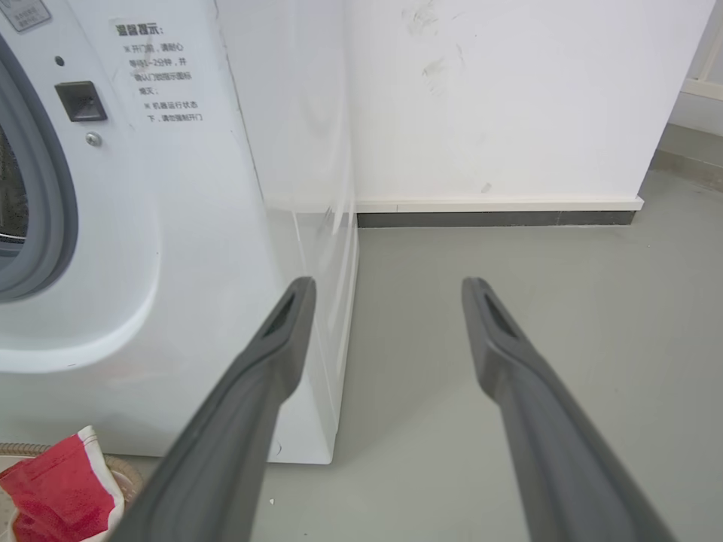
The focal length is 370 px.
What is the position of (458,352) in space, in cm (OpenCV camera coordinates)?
(16.9, 14.3, 64.7)

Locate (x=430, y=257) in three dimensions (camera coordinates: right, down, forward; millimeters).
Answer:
(159, -33, 856)

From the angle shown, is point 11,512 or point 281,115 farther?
point 11,512

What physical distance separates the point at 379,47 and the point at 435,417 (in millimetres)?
667

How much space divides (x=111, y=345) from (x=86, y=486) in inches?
6.64

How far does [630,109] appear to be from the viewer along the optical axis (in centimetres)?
70.4

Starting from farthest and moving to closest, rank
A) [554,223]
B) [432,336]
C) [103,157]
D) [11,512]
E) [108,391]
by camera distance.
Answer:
[554,223] > [432,336] > [11,512] > [108,391] > [103,157]

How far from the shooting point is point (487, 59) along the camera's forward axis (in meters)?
0.684

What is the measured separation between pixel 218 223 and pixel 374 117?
2.046 ft

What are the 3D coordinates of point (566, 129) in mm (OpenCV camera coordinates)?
(429, -296, 747)

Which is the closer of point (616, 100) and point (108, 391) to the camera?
point (108, 391)

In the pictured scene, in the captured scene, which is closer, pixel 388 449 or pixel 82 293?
pixel 82 293

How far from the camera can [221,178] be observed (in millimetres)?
225

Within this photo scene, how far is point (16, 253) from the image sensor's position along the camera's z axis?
15.38 inches

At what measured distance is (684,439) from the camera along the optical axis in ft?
1.632

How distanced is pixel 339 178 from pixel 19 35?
15.84 inches

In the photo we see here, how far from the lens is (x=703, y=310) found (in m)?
0.669

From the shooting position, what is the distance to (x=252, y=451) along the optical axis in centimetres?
7.0

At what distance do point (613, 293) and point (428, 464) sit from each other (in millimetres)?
517

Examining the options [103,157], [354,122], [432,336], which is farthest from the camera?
[354,122]

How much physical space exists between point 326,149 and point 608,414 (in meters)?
0.563

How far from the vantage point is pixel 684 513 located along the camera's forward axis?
43.0 centimetres

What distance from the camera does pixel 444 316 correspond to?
28.08 inches
